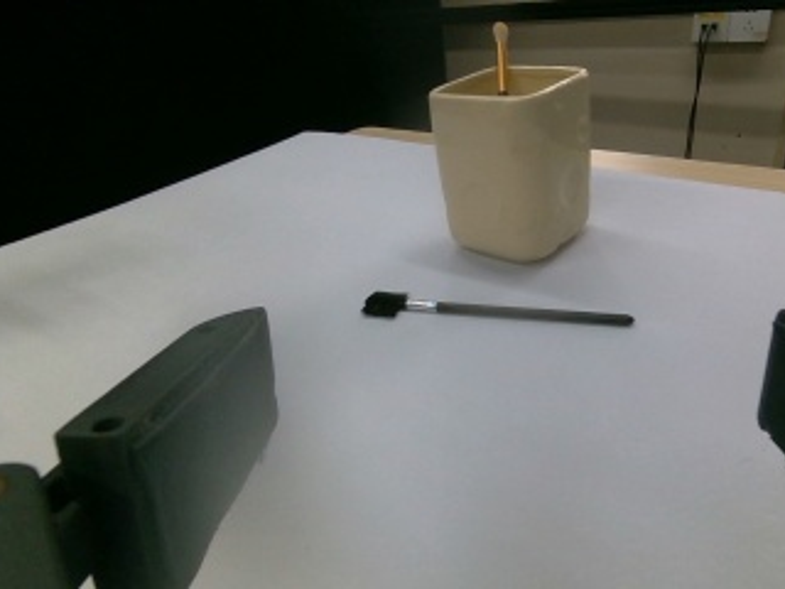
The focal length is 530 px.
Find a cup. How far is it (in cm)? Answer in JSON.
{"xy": [513, 141], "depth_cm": 30.4}
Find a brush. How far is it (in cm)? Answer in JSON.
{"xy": [383, 303], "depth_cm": 33.5}
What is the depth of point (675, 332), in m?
0.281
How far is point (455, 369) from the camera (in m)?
0.278
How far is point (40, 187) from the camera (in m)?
0.821
